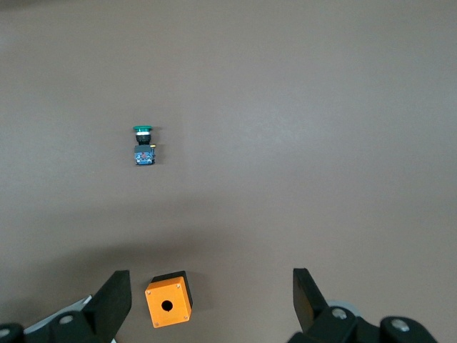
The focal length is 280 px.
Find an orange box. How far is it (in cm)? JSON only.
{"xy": [168, 298], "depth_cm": 53.9}
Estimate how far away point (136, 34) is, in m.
0.569
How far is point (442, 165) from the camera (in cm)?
58.9
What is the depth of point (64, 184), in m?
0.587
